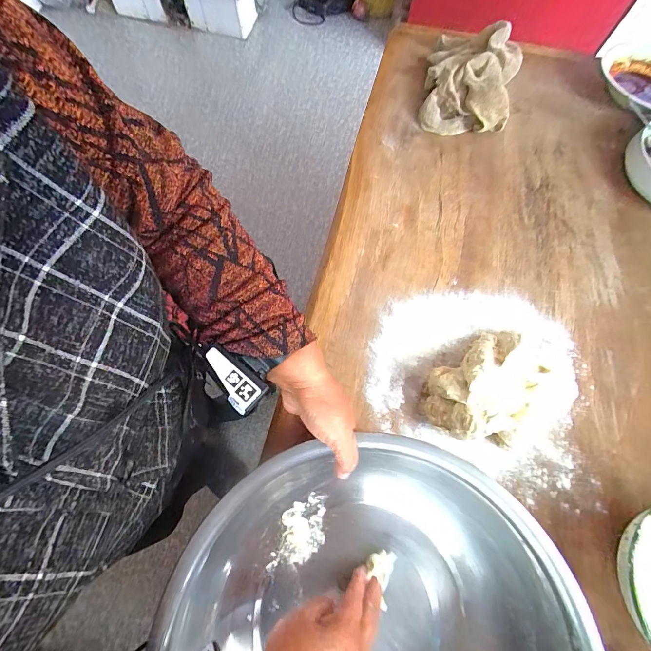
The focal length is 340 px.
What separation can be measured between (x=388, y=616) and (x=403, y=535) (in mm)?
87

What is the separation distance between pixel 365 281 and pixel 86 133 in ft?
1.304

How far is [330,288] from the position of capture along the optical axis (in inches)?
20.95

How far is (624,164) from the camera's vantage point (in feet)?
2.056

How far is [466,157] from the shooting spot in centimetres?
63.4

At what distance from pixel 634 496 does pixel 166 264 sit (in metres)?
0.609

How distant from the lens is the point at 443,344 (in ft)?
1.655

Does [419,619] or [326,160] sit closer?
[419,619]

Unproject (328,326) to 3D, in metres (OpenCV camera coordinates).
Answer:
(0.005, 0.001, 0.513)

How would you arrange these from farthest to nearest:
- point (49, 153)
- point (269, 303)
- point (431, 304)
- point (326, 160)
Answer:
point (326, 160), point (431, 304), point (269, 303), point (49, 153)

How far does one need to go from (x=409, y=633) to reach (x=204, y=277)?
1.473ft

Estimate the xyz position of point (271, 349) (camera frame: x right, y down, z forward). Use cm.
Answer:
(-5.0, 2.2, 31.3)

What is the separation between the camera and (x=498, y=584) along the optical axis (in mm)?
373

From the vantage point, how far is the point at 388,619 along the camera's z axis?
396mm

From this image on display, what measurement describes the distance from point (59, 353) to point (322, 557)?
0.375 meters

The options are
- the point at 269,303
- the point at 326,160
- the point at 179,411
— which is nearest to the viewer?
the point at 269,303

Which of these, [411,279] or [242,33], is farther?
[242,33]

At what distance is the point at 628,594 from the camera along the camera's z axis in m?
0.347

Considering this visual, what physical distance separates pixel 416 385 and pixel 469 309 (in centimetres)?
14.9

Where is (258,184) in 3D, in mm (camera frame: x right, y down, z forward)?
(-313, -662, 1603)

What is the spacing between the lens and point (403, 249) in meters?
0.564

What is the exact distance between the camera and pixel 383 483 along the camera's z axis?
41.1cm

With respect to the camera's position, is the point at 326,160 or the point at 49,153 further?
the point at 326,160
